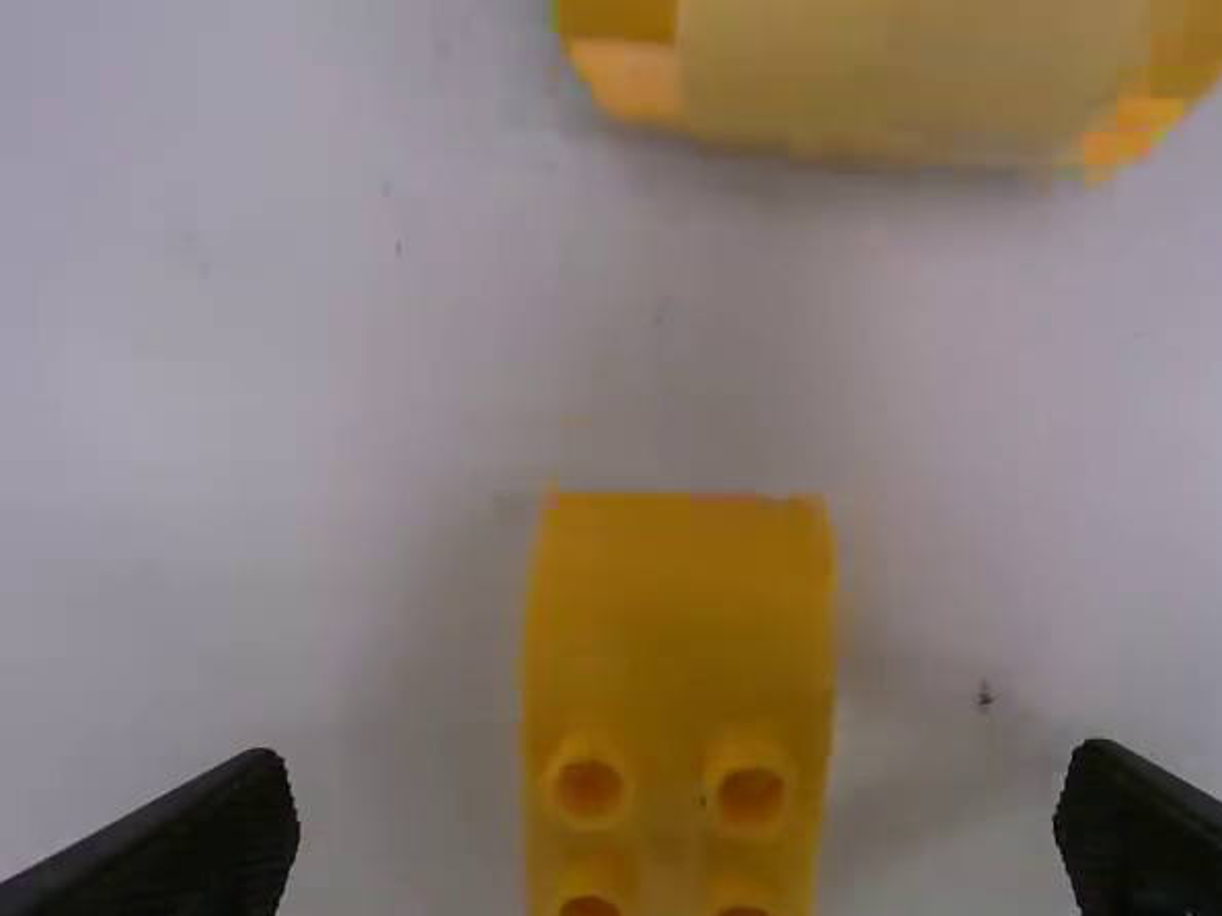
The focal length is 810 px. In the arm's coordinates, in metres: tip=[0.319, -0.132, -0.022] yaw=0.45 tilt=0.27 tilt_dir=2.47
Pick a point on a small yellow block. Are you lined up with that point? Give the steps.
Small yellow block: at (680, 637)
Spot straight below the gripper: (679, 791)
Gap right in the image ~ 0.002 m
Gap up in the image ~ 0.025 m
Image right, in the arm's axes = (cos(yaw), sin(yaw)) = (cos(0.45), sin(0.45)) = (0.900, 0.435)
Image up, in the arm's axes = (-sin(yaw), cos(yaw)) = (-0.435, 0.900)
Move = gap right * image right + gap up * image up = 0.002 * (0.900, 0.435) + 0.025 * (-0.435, 0.900) = (-0.009, 0.023) m
Goal = tip + move = (0.319, -0.132) + (-0.009, 0.023) = (0.310, -0.109) m
Length of the move = sqrt((-0.009)**2 + 0.023**2) = 0.025 m
Lined up (within 0.02 m)? 0.025 >= 0.02, so no
